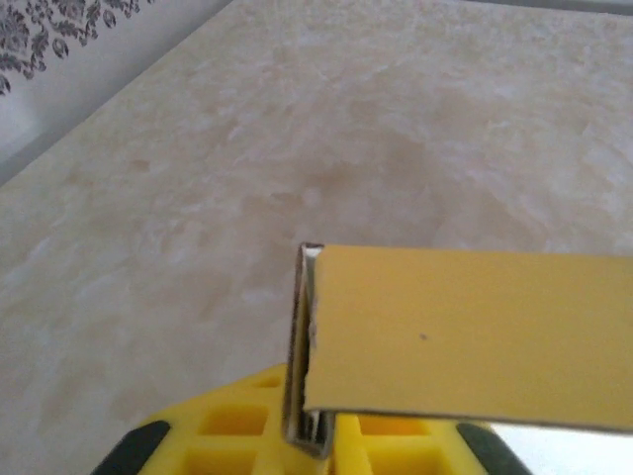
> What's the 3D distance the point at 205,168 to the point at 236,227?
Approximately 63 millimetres.
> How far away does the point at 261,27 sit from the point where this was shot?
423 millimetres from the camera.
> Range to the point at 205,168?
277 millimetres from the camera.
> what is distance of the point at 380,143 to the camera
Close to 287 millimetres.
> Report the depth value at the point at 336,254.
Approximately 61 millimetres.
